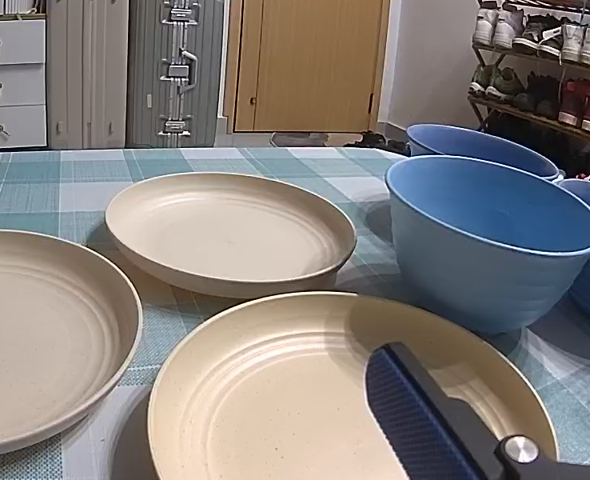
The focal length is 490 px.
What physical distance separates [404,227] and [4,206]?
336 millimetres

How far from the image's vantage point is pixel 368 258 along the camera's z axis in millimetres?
413

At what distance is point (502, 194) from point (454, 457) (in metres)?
0.36

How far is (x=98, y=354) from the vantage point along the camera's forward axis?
0.783 ft

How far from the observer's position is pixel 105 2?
4.840ft

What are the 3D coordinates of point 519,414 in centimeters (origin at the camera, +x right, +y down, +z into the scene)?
(12.5, 9.1, 23.0)

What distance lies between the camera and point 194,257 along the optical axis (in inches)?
13.96

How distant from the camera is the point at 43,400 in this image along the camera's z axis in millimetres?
203

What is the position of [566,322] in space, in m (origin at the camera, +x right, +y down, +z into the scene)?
(0.230, 0.069, 0.358)

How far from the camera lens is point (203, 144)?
1885 millimetres

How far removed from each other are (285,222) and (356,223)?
3.16 inches

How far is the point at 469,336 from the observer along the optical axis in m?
0.27

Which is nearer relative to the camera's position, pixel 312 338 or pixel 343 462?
pixel 343 462

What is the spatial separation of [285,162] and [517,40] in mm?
1393

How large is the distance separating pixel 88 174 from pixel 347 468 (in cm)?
40.6

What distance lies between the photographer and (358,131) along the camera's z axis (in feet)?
9.34

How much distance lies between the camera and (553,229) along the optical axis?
0.35 metres

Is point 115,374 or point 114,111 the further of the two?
point 114,111

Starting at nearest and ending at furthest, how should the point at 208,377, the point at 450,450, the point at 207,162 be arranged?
the point at 450,450
the point at 208,377
the point at 207,162

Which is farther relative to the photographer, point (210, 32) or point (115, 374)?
point (210, 32)

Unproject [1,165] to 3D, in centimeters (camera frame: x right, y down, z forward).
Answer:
(-32.0, -8.1, 46.3)

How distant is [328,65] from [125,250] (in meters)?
2.47

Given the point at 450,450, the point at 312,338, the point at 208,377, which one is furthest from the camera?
the point at 312,338
